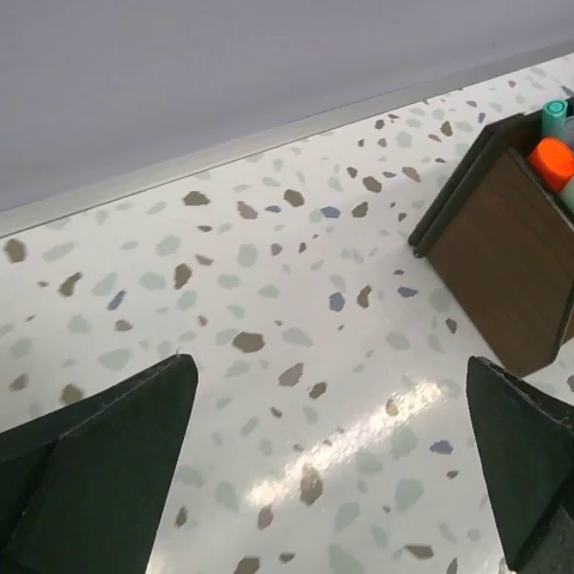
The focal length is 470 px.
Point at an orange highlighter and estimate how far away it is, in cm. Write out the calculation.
Pixel: (551, 158)
Opposite edges: (537, 145), (570, 178)
Span in pixels = √((570 - 537)² + (178 - 145)²) = 47 px
Real span ≈ 2.6 cm
Depth = focal length × real span / span in pixels = 470 × 2.6 / 47 = 26.0 cm
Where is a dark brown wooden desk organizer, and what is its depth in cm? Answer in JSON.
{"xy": [535, 275], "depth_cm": 28.4}
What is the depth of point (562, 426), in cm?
8.8
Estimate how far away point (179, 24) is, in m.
0.298
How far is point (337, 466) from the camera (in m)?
0.298
